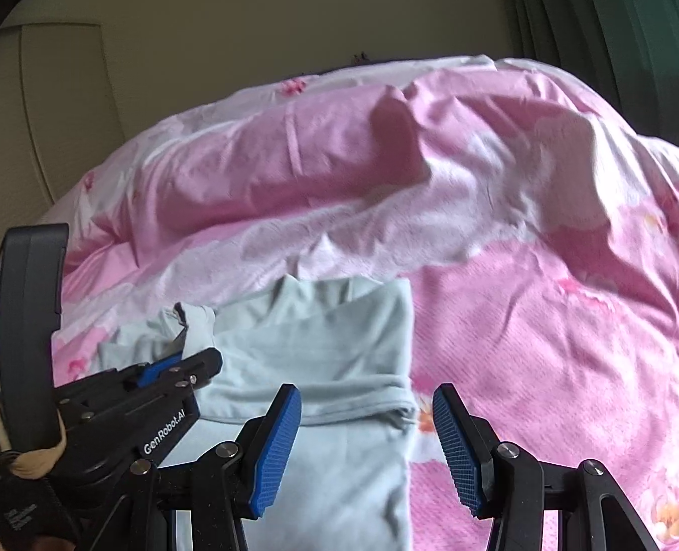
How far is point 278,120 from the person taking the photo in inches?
16.22

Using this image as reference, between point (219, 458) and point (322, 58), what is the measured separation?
224.4 centimetres

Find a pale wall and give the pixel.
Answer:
[262, 28]

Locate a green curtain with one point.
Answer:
(653,38)

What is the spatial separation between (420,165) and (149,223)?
1.580 ft

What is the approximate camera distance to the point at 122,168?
57.7cm

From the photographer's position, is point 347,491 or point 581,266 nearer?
point 347,491

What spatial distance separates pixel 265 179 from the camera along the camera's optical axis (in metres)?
0.390

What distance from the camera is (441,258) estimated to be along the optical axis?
11.16 inches

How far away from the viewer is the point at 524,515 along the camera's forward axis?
41mm

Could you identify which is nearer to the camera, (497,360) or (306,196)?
(497,360)

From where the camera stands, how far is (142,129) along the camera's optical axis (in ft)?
6.133

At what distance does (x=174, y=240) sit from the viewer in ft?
1.619

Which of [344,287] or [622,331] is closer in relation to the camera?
[622,331]

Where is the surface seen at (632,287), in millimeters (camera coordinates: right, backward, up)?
(263, -187, -1)

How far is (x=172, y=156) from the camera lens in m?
0.480

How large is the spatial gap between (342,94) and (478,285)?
0.343 meters

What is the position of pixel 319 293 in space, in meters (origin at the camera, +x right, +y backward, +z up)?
(-0.019, -0.293, -0.016)

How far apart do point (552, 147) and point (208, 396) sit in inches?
16.06
